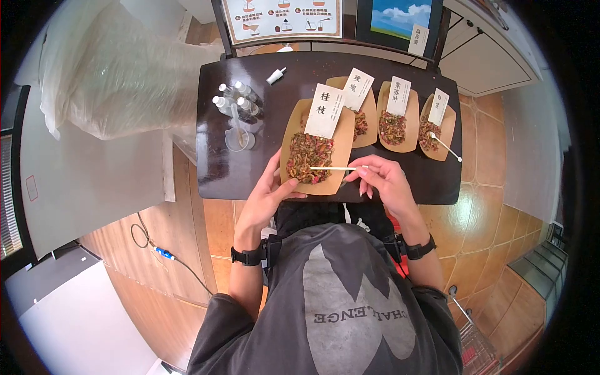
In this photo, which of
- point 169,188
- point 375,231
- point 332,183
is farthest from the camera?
point 169,188

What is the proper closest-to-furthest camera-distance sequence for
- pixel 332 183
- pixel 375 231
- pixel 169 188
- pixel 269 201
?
pixel 269 201
pixel 332 183
pixel 375 231
pixel 169 188

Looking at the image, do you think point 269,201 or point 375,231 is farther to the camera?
point 375,231

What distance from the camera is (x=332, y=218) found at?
0.458 metres

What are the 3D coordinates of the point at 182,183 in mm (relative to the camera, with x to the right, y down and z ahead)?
(-666, -75, 1128)

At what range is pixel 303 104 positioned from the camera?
31.0cm

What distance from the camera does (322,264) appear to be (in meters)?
0.316

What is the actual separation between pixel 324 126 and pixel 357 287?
0.896 ft

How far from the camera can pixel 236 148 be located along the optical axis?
0.417m

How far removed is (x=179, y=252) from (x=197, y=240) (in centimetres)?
23.7

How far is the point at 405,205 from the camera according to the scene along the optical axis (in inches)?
10.33

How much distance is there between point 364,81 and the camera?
0.354 metres

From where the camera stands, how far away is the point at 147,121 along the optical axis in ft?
1.509

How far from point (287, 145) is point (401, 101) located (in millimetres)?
319

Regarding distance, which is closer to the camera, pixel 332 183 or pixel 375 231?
pixel 332 183

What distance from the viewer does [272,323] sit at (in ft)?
0.736

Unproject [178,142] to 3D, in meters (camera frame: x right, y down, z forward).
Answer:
(-0.665, -0.331, 1.043)

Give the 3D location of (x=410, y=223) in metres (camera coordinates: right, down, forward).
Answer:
(0.213, 0.049, 0.269)

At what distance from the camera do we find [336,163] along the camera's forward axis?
348 mm

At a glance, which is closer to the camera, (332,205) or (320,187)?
(320,187)

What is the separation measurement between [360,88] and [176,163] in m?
1.150

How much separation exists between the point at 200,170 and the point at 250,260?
28.3 centimetres

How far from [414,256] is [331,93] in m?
0.331
